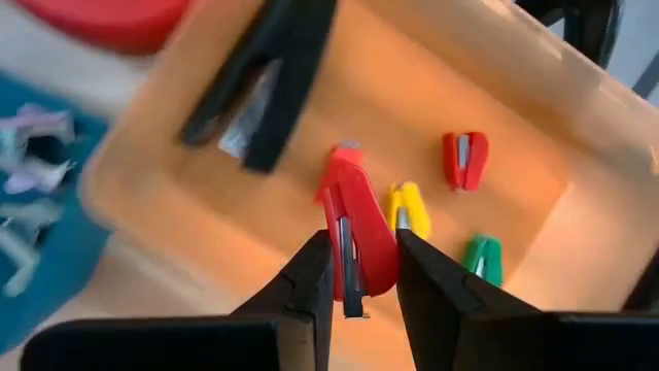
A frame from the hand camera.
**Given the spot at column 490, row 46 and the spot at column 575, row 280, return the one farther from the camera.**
the spot at column 575, row 280

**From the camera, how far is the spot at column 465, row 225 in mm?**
233 millimeters

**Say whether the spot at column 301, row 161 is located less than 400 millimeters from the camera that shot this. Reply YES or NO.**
YES

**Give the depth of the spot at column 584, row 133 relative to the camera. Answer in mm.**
222 millimeters

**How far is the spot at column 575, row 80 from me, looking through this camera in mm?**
194 millimeters

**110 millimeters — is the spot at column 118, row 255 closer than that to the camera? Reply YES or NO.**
NO

